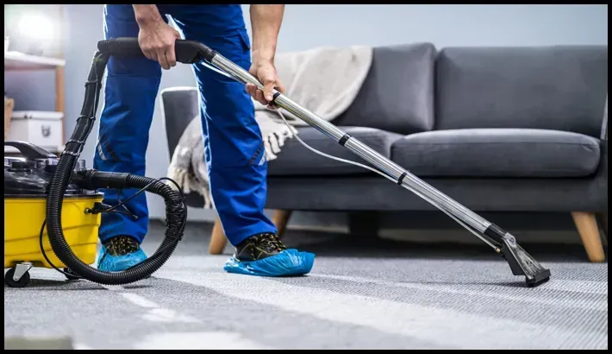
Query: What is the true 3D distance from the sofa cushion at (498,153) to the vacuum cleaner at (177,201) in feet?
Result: Approx. 4.7 feet.
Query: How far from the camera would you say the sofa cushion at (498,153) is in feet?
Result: Approx. 14.6 feet.
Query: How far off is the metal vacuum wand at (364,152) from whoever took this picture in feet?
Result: Approx. 12.0 feet.
